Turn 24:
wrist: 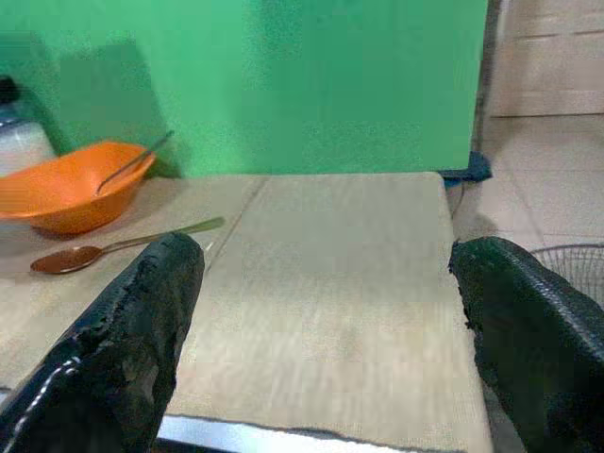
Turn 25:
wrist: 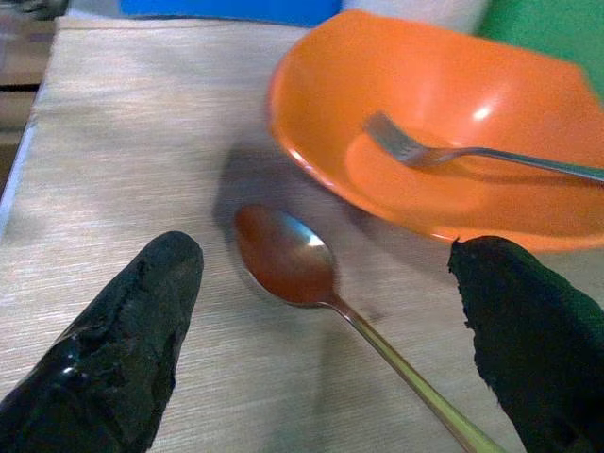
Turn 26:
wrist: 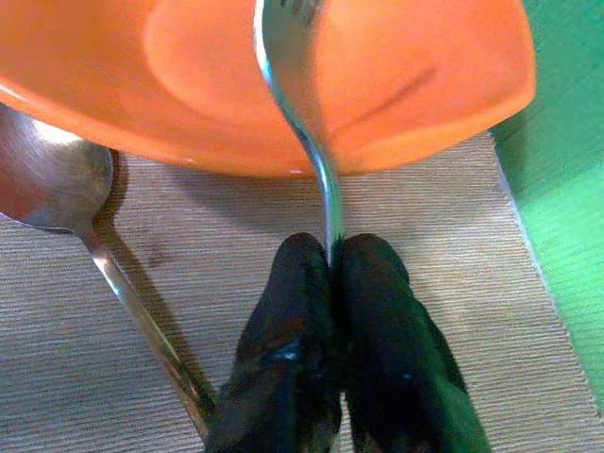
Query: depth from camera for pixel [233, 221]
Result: Depth: 0.14 metres.
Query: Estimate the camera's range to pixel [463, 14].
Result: It's roughly 0.16 metres from the lens.
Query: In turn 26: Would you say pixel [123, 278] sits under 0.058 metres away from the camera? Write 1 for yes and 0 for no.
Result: 0
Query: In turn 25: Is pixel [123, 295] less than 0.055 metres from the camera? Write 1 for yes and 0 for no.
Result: 0
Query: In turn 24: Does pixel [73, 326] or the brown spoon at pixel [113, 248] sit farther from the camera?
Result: Probably the brown spoon at pixel [113, 248].
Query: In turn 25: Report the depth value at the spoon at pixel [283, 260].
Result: It's roughly 0.18 metres from the lens.
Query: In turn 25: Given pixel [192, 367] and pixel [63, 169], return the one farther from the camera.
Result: Pixel [63, 169] is deeper.
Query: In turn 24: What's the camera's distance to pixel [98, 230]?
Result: I'd estimate 0.45 metres.
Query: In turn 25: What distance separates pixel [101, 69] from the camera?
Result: Its depth is about 0.28 metres.
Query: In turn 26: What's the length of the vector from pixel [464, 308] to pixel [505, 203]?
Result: Best guess: 0.06 metres.
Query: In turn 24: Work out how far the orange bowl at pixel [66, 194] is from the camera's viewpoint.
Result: I'd say 0.51 metres.
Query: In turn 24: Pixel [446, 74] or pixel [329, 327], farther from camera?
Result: Pixel [446, 74] is further away.
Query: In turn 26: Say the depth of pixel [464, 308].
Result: I'd estimate 0.15 metres.
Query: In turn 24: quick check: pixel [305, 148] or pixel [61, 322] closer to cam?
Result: Pixel [61, 322] sits closer.
